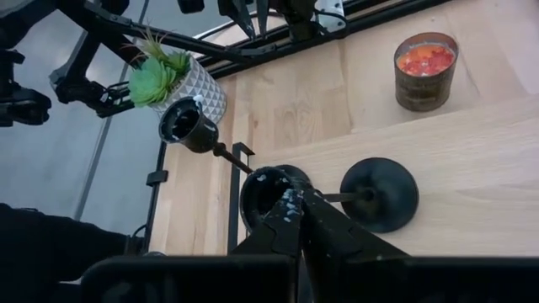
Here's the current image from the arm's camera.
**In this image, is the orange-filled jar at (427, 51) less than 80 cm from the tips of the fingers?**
yes

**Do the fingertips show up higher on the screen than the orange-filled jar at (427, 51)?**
no

